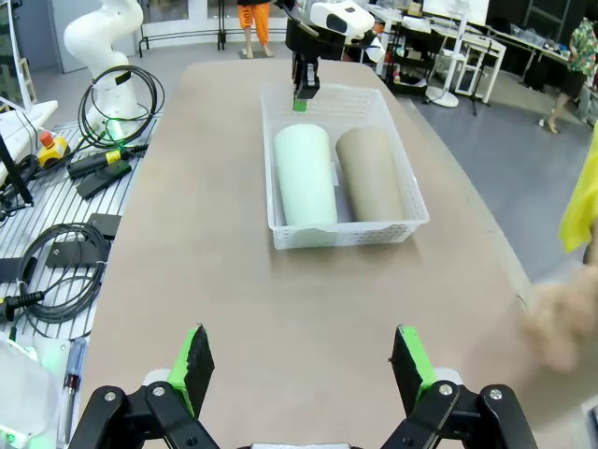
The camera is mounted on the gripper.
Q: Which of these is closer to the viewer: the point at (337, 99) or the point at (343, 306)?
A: The point at (343, 306).
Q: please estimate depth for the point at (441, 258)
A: 18.8 in.
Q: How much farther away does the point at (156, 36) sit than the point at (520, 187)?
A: 51.7 in.
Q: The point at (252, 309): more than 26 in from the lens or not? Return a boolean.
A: False
